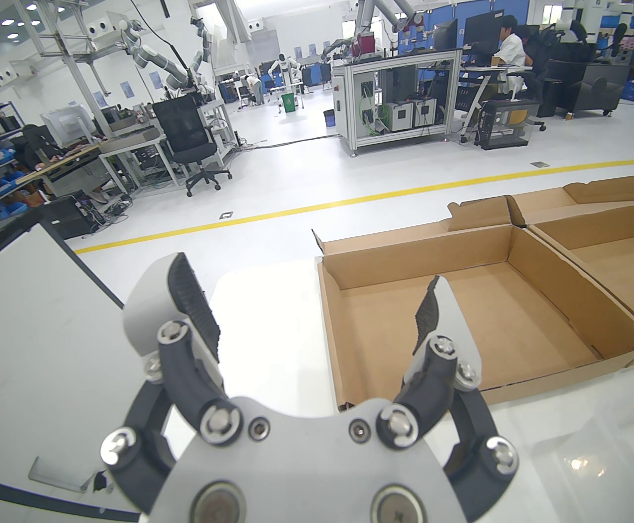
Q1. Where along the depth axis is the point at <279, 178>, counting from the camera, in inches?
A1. 108.5 inches

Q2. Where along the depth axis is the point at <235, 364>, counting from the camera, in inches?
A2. 13.5 inches

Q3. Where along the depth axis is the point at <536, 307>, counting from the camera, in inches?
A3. 12.3 inches

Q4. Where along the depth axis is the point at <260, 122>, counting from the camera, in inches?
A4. 190.7 inches

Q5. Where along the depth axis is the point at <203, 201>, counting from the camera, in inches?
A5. 103.9 inches

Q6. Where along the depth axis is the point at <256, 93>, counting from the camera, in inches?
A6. 218.2 inches

